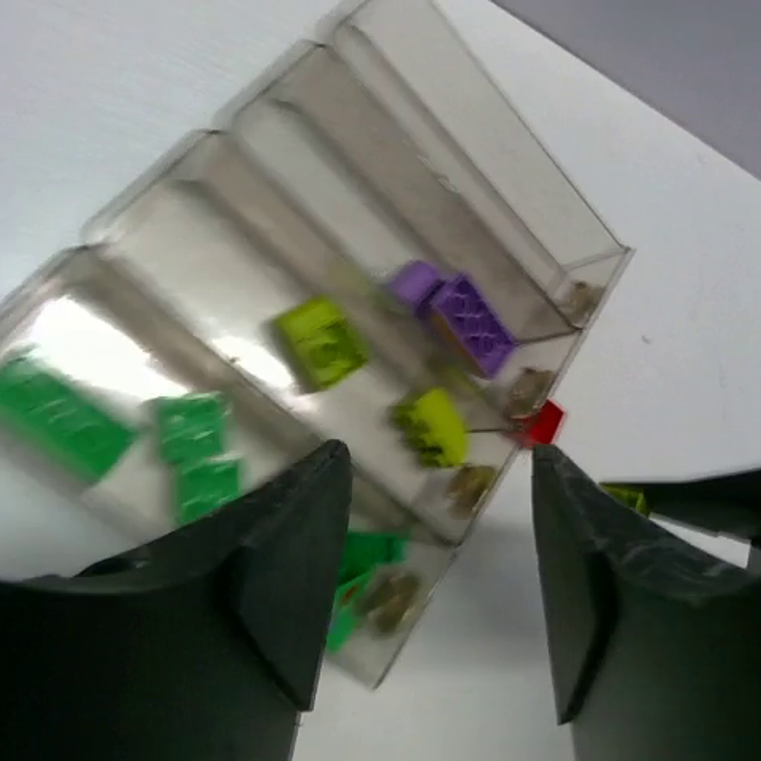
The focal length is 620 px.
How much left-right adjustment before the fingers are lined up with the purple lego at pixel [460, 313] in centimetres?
right by 0.4 cm

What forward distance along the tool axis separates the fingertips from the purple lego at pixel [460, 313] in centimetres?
17.8 cm

